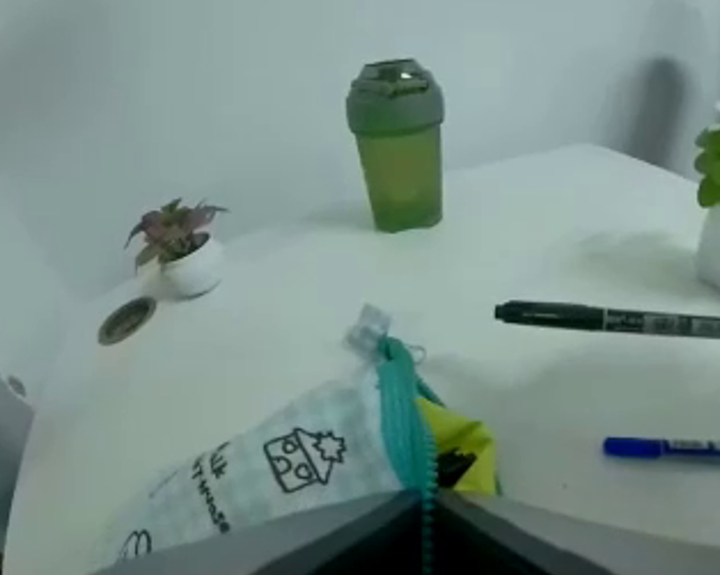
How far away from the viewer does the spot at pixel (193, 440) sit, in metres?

0.193

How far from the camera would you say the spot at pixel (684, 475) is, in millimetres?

104

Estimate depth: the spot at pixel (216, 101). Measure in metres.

0.409

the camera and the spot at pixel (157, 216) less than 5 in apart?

No.

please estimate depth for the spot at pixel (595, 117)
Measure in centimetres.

57.0

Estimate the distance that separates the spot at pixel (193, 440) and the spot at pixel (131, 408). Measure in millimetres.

72

